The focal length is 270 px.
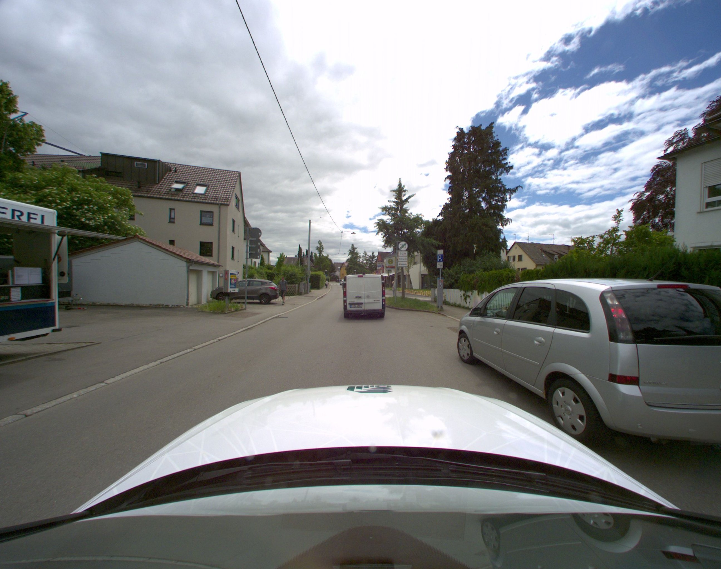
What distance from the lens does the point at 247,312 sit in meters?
12.7

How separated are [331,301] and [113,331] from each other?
15663 millimetres

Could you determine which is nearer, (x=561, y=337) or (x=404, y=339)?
(x=561, y=337)

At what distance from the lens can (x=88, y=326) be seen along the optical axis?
27.7ft

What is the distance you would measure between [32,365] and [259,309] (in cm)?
1016

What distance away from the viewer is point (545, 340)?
117 inches

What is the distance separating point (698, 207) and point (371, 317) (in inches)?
498

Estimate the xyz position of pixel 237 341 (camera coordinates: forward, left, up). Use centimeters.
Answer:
(730, 345, -158)

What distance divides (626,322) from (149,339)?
897 centimetres

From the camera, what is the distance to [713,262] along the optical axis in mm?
4825

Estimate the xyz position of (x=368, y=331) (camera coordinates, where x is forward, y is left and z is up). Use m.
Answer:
(8.90, -0.11, -1.57)

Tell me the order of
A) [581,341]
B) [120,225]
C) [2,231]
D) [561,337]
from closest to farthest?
[581,341] → [561,337] → [2,231] → [120,225]

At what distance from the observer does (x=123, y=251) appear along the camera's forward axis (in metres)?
12.9

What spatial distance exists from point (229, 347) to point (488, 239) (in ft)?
60.9

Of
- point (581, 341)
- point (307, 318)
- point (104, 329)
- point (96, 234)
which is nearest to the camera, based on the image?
point (581, 341)

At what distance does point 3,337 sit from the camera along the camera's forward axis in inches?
180

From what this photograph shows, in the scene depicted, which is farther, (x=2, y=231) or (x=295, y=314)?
(x=295, y=314)

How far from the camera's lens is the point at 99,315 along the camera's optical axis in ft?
33.8

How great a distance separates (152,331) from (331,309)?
9.00 metres

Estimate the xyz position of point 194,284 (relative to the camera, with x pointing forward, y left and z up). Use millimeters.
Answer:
(15781, 10041, -62)

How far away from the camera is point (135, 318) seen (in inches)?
396

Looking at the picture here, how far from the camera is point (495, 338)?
3951mm

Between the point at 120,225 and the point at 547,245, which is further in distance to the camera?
the point at 547,245
